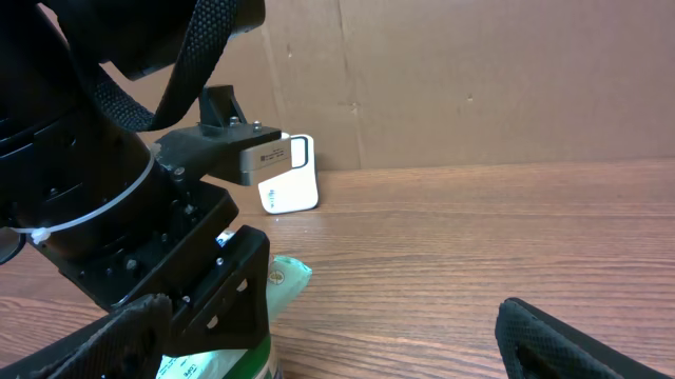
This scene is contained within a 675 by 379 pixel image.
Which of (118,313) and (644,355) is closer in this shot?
(118,313)

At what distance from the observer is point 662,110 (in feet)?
1.581

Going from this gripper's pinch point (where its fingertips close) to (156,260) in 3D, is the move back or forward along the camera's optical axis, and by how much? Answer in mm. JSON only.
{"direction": "forward", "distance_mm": 44}

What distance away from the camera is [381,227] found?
46.4cm

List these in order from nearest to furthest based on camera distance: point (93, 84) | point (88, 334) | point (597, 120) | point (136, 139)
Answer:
point (88, 334) → point (93, 84) → point (136, 139) → point (597, 120)

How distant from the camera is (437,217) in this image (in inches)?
18.26

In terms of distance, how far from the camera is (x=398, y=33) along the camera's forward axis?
0.532 metres

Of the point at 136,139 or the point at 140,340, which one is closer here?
the point at 140,340

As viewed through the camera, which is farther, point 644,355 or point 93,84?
point 644,355

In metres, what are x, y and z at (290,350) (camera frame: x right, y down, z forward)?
(-0.040, 0.147, 0.308)

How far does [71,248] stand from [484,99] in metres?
0.558

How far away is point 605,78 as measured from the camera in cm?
48.3

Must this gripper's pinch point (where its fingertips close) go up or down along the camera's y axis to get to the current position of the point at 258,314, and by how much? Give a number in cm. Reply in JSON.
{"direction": "down", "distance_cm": 3.7}

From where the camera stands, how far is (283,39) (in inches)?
23.16

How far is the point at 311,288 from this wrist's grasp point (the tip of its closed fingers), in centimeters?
29.3

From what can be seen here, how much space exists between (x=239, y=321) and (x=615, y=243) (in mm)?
394

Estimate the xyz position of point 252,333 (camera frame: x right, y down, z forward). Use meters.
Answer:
(-0.047, 0.084, 0.196)

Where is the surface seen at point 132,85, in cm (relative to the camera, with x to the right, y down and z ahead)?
(-43.4, -22.0, 72.9)

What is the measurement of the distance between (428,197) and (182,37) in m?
0.451

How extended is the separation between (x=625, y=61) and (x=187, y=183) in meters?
0.590

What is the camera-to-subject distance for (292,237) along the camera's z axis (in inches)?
18.79

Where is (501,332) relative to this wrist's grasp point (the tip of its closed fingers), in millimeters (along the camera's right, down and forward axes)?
(46, 5, -2)

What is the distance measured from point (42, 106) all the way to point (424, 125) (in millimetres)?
545

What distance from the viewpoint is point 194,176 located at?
0.534 feet

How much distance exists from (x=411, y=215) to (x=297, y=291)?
0.273 m

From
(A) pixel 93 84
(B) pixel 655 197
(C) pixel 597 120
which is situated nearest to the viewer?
(A) pixel 93 84

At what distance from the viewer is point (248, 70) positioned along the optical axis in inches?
24.89
